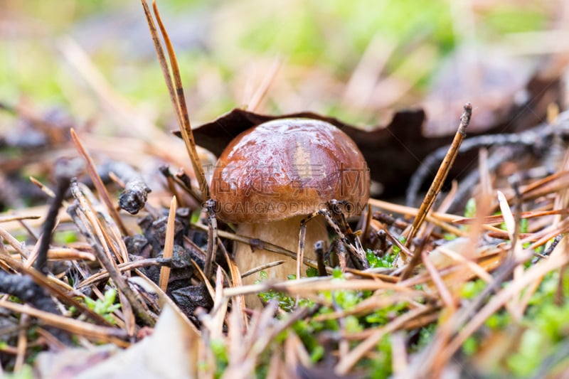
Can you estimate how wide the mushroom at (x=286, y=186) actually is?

0.043m.

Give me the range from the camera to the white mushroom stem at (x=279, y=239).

0.185m.

